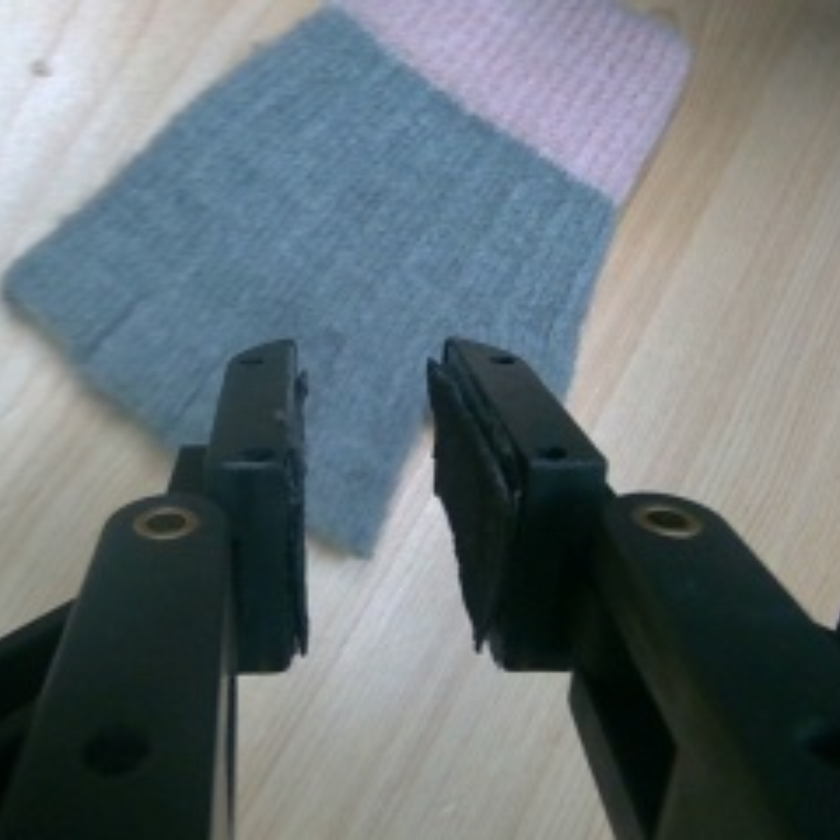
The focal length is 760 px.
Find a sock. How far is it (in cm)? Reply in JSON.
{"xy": [362, 211], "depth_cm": 17.2}
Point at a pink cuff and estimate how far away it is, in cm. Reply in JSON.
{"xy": [561, 68], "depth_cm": 20.0}
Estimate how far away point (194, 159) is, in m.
0.17
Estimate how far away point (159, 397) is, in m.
0.15
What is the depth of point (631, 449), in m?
0.19
